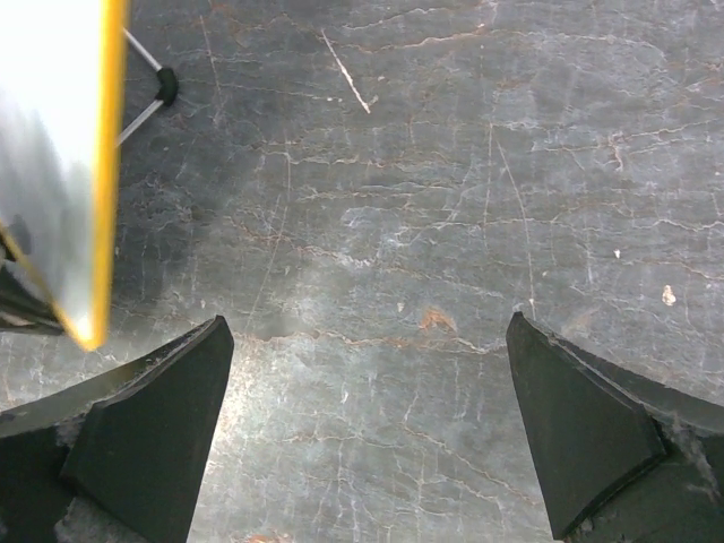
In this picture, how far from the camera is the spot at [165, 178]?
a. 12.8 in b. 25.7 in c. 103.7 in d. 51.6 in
a
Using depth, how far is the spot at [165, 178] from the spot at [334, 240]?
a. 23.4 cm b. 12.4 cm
b
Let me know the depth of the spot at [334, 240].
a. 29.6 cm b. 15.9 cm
a
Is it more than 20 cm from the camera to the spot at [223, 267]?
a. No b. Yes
b
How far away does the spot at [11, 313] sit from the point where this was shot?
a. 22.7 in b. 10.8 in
b
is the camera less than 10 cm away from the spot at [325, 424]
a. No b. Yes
a
